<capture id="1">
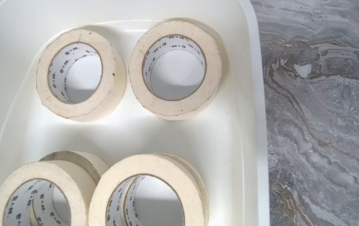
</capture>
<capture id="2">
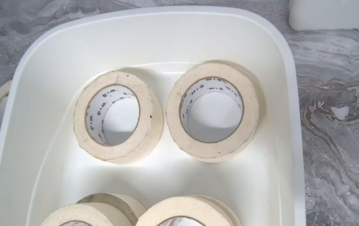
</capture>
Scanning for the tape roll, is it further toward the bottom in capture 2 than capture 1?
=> yes
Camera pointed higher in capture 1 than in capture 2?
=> no
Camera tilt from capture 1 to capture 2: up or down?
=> up
